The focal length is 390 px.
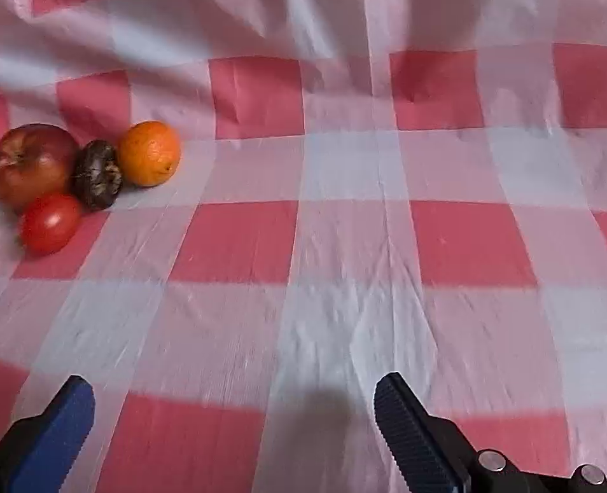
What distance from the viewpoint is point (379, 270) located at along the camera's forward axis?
167 millimetres

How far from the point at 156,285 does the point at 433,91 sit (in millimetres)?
196

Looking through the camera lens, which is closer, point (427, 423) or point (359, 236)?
point (427, 423)

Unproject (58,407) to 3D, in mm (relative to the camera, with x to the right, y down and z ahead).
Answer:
(-61, 41, 79)

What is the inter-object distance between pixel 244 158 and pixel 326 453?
0.18 metres

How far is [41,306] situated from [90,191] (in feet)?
0.24

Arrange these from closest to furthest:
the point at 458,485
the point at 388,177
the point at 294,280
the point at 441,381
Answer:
the point at 458,485 → the point at 441,381 → the point at 294,280 → the point at 388,177

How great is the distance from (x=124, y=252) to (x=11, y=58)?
0.19 m

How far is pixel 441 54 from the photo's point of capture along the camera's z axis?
20.4cm

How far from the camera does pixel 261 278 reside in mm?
170

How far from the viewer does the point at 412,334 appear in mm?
144

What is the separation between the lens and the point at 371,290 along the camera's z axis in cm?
16.0

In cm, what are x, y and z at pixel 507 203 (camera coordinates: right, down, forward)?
(11.0, -2.4, 18.9)

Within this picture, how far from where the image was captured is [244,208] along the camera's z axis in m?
0.20

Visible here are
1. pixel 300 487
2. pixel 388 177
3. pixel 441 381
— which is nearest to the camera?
pixel 300 487

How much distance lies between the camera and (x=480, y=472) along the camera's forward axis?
2.65 inches

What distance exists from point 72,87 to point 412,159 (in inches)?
8.94

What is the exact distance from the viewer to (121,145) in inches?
8.16

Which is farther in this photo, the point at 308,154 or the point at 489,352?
the point at 308,154

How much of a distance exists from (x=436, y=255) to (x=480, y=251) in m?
0.02

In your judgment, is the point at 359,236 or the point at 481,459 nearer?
the point at 481,459

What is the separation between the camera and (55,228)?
0.614 feet

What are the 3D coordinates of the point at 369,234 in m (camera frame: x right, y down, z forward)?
(0.031, -0.006, 0.183)
